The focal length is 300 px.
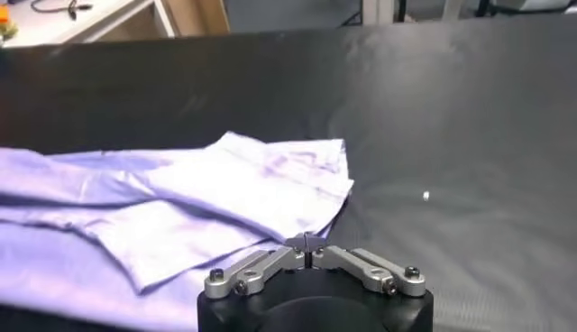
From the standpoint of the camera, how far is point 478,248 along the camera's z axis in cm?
22.7

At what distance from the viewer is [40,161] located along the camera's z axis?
36.1cm

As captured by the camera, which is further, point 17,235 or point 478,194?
point 17,235

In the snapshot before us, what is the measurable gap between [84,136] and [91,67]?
25.5cm

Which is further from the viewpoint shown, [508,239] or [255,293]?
[508,239]

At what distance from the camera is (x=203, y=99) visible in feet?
1.446

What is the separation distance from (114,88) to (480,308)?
58.7 centimetres

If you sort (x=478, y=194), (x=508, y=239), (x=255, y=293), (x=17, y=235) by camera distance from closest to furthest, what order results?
(x=255, y=293) < (x=508, y=239) < (x=478, y=194) < (x=17, y=235)

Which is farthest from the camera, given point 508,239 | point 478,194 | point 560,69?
point 560,69

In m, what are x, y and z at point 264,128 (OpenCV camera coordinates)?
(-0.032, -0.053, 0.371)

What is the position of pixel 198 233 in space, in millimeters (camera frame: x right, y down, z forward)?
(-81, 55, 262)

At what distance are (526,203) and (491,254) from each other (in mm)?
64

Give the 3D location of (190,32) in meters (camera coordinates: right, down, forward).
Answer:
(-0.747, -1.035, 2.211)

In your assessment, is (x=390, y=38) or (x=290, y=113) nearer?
(x=290, y=113)

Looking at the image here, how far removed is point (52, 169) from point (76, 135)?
0.101 m

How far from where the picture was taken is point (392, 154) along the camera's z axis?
30.8 centimetres

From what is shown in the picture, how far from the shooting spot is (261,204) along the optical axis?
276 millimetres

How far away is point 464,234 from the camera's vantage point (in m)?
0.237

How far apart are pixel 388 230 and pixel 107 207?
0.277 meters

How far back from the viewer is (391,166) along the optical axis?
0.298m

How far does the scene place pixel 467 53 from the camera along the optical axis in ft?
1.364

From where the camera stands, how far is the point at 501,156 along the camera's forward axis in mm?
285

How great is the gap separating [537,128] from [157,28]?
1.379 metres
